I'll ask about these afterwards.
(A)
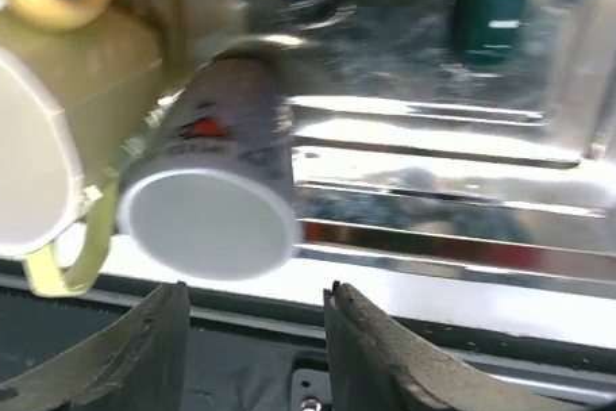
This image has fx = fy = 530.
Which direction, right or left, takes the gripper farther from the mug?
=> Right.
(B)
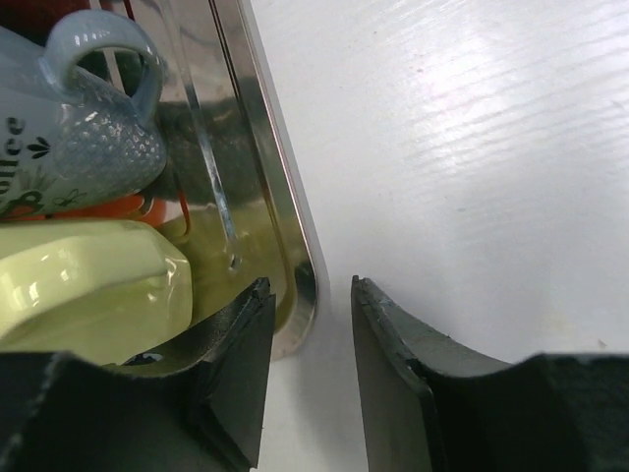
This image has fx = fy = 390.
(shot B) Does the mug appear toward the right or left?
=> Left.
